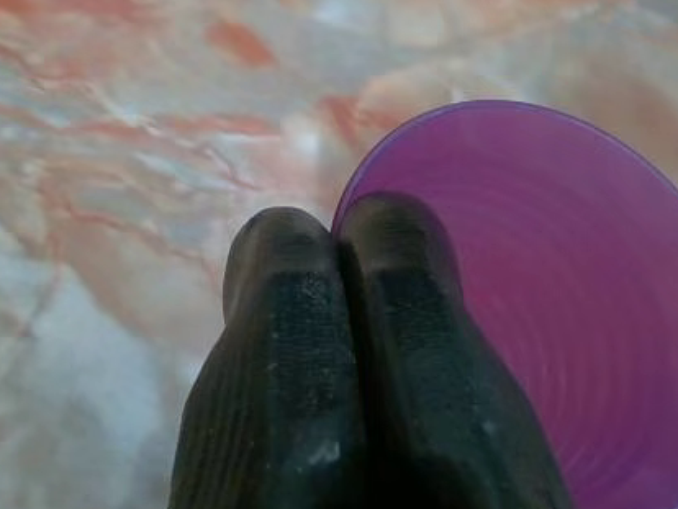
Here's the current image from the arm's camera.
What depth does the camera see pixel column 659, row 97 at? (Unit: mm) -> ~310mm
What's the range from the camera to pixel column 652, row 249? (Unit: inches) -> ~5.3in
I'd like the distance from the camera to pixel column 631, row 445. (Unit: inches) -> ~5.3in
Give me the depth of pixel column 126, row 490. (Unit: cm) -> ~16.1cm
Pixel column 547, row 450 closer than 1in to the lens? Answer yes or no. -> No
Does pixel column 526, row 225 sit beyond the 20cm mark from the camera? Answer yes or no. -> No
